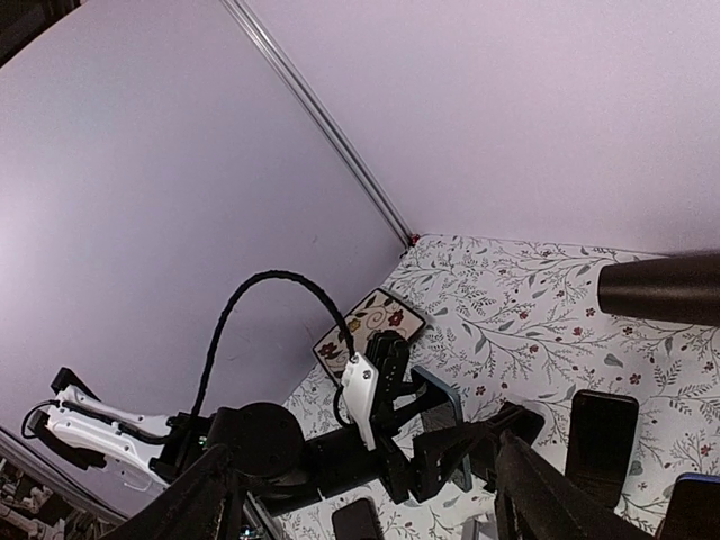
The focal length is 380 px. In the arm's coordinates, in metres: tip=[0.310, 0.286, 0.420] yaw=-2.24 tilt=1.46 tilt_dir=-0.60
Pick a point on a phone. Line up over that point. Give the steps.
Phone: pixel (603, 419)
Going straight down, the gripper lands: below the image
Gap right in the image ≈ 0.088 m
Gap up in the image ≈ 0.123 m
Image right, in the arm's axes = (cos(yaw), sin(yaw)) = (cos(-2.24), sin(-2.24)) = (-0.620, -0.784)
Image up, in the arm's axes = (-sin(yaw), cos(yaw)) = (0.784, -0.620)
Move = gap right × image right + gap up × image up = 0.088 × (-0.620, -0.784) + 0.123 × (0.784, -0.620) = (0.042, -0.145) m
Target = tip + move = (0.310, 0.286) + (0.042, -0.145) = (0.352, 0.141) m
Distance to move = √(0.042² + (-0.145)²) = 0.151 m
Already lined up (within 0.02 m)? 0.151 ≥ 0.02, so no
